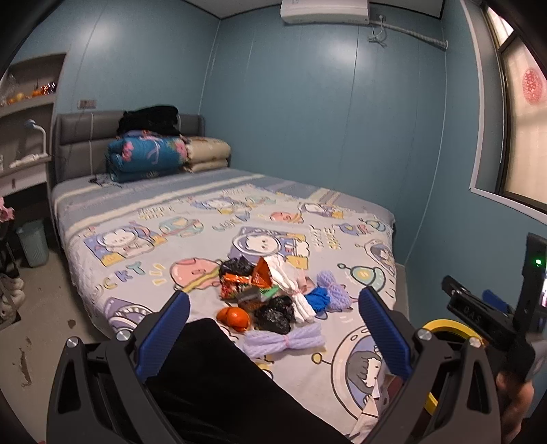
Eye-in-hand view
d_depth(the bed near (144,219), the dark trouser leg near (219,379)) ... 21.0 in
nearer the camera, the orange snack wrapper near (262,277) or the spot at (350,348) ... the spot at (350,348)
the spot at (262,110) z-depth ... 75.6 in
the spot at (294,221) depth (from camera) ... 37.5 in
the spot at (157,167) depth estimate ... 55.5 in
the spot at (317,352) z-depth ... 13.4 in
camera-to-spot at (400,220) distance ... 63.3 in
